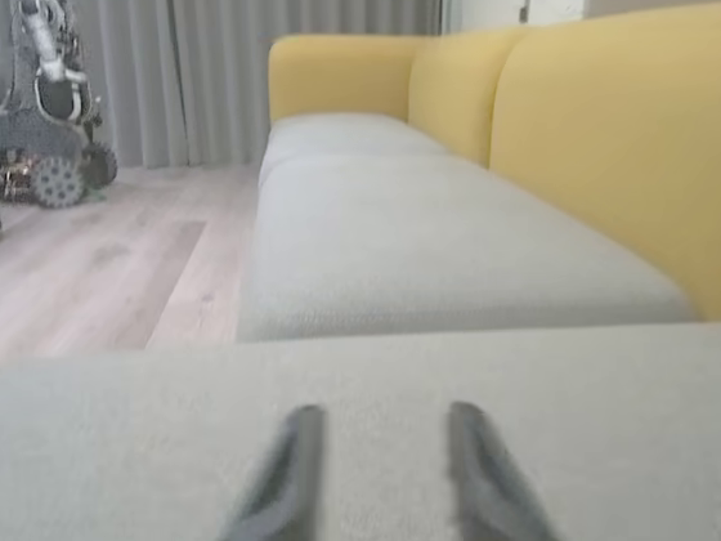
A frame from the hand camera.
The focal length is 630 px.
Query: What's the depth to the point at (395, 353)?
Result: 19.5 inches
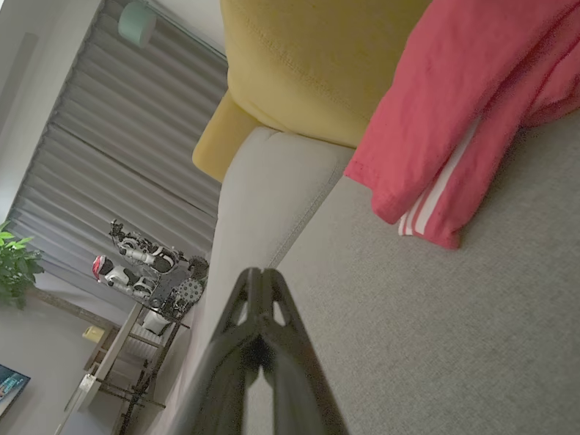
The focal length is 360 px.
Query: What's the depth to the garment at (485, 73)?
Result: 8.8 inches
